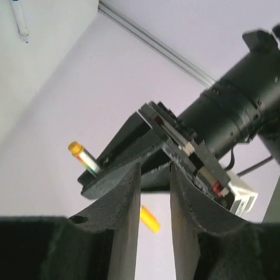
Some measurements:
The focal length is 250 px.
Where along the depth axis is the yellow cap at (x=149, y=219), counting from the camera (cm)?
26.6
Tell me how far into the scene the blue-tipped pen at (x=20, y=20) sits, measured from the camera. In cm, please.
47.4
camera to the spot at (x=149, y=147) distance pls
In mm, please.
197
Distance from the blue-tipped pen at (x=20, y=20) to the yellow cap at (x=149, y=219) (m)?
0.433
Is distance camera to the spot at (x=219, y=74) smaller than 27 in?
no
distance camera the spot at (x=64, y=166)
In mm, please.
828
